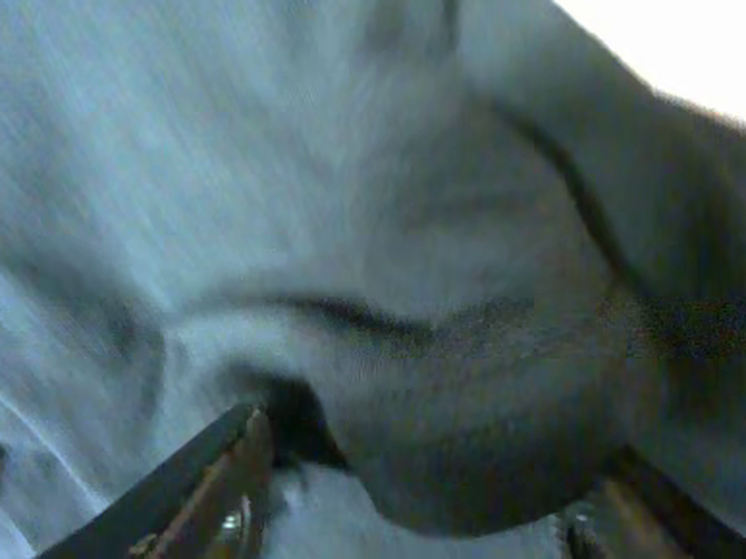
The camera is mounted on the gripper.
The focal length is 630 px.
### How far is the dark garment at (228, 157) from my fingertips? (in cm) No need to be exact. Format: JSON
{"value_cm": 6}

